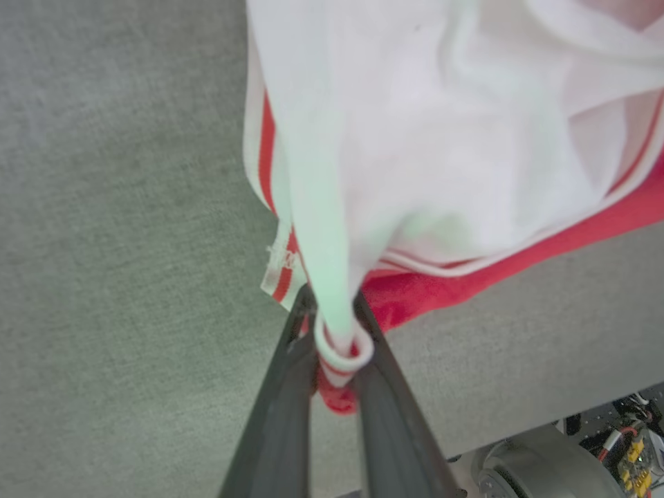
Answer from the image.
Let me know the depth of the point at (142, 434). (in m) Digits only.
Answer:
0.129
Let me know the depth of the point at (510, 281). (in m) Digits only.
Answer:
0.132
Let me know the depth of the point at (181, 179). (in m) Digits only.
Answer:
0.101
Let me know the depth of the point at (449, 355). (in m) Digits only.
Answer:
0.141
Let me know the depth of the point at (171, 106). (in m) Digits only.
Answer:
0.096
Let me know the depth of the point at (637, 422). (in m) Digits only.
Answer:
0.540
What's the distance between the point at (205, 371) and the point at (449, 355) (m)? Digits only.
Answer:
0.097
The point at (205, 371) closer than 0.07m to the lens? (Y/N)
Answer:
N
